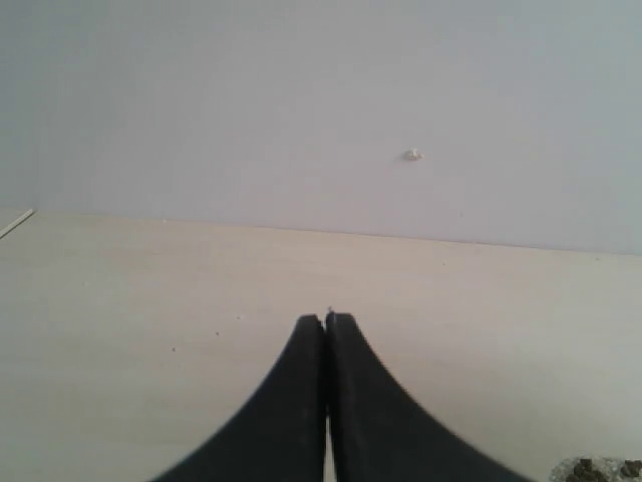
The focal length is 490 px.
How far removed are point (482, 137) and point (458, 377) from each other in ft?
1.10

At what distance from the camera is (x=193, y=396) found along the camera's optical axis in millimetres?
403

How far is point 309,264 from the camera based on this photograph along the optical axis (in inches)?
24.59

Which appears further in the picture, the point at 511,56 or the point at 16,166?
the point at 16,166

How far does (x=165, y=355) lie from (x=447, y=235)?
438 millimetres

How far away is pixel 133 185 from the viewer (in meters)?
0.70

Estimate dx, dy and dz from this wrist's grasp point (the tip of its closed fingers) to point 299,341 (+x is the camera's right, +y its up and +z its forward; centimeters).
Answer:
(-0.6, 0.7, -2.0)

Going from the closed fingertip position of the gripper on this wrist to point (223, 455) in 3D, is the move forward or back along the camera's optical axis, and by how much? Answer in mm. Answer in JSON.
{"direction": "back", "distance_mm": 55}

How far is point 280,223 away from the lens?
0.72 metres

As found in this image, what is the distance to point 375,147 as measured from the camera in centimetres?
66.4

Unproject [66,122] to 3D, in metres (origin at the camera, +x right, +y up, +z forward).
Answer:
(-0.333, 0.128, 0.658)

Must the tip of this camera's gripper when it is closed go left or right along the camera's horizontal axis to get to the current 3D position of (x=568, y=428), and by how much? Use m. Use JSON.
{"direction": "right", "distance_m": 0.199}

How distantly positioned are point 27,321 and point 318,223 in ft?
1.24

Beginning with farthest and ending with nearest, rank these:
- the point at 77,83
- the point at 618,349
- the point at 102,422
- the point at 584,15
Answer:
the point at 77,83, the point at 584,15, the point at 618,349, the point at 102,422

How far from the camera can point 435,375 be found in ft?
1.47

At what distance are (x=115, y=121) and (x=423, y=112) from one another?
0.40 meters

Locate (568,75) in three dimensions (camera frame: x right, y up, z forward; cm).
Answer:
(30.7, 17.6, 61.5)

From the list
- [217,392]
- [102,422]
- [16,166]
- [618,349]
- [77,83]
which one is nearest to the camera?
[102,422]

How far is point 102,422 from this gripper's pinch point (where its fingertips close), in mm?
325

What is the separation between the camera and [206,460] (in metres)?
0.06

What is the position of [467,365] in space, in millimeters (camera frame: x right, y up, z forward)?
(139, -137, 465)

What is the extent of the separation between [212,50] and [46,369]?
1.301ft

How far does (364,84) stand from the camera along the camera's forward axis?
0.63m

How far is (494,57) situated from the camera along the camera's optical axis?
1.994 ft

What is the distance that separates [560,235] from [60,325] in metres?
0.65

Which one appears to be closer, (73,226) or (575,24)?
(575,24)
